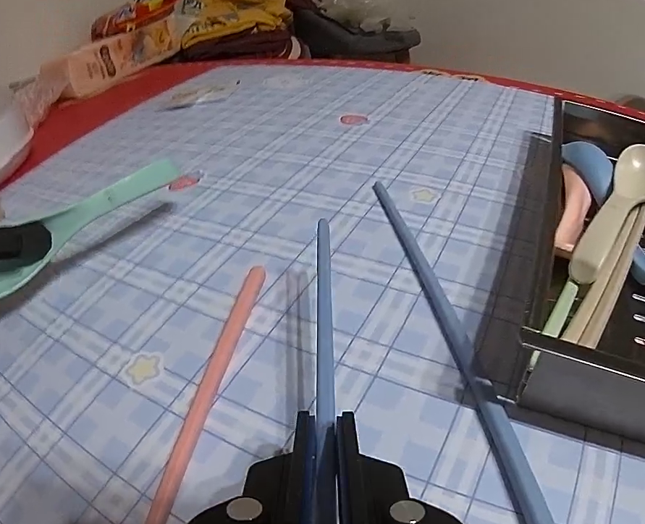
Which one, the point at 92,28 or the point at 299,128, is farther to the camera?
the point at 92,28

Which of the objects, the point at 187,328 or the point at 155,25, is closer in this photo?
the point at 187,328

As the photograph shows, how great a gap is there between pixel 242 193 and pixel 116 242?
0.297 feet

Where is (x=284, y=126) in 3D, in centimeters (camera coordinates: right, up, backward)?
(-3.4, 12.3, -39.0)

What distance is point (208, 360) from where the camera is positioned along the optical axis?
184mm

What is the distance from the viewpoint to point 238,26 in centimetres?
79.8

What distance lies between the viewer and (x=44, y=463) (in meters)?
0.144

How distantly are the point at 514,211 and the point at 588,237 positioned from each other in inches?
2.60

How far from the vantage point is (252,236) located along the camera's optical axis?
0.255 metres

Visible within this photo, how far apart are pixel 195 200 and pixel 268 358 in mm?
155

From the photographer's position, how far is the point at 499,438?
13.8 centimetres

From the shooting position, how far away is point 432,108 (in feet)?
1.323

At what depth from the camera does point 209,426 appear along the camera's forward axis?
0.514 ft

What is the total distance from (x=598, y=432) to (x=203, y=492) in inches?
5.79

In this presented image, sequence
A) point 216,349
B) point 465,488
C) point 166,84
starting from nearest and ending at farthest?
point 465,488 < point 216,349 < point 166,84

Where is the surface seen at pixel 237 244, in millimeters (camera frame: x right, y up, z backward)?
(-48, 10, -249)

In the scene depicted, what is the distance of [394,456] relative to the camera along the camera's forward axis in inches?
5.55

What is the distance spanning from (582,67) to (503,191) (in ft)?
3.401

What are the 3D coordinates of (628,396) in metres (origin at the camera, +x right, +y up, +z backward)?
(0.103, -0.042, -0.119)

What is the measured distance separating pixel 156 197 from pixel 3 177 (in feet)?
0.813

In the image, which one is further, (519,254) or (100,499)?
(519,254)

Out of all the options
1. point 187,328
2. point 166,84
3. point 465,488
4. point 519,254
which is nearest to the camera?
point 465,488

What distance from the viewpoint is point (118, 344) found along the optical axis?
19.6 centimetres
